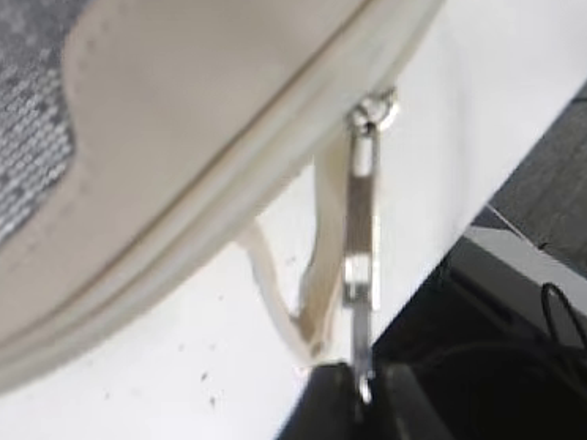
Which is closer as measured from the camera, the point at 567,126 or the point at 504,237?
the point at 504,237

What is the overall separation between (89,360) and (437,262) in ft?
0.39

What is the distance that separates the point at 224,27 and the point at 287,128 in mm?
17

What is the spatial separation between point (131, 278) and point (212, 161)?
0.066ft

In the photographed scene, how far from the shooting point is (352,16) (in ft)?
0.38

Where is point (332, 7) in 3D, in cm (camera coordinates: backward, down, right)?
(-11.4, -3.1, 0.6)

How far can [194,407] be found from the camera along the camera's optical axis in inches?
10.02

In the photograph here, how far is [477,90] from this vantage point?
10.54 inches

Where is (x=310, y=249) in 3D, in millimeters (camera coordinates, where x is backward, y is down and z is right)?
(-257, 10, 6)

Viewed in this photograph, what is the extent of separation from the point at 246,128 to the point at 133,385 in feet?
0.52

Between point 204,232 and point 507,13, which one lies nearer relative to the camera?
point 204,232

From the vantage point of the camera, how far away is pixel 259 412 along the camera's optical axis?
0.849 feet

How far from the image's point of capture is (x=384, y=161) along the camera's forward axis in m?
0.26

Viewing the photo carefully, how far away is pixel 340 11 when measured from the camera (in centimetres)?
11.4

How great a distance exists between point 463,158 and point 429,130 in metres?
0.02

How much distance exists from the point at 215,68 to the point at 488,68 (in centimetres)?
17.9

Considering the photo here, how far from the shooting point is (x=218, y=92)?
11.1 cm

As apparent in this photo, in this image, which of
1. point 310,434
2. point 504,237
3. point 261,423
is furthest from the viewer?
point 504,237

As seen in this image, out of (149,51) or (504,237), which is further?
(504,237)

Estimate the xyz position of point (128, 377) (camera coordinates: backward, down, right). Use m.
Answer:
(-0.249, 0.050, -0.052)

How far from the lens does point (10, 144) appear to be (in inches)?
4.23

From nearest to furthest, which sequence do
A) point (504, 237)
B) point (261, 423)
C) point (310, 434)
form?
point (310, 434), point (261, 423), point (504, 237)

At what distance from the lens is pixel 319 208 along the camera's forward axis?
0.26 metres
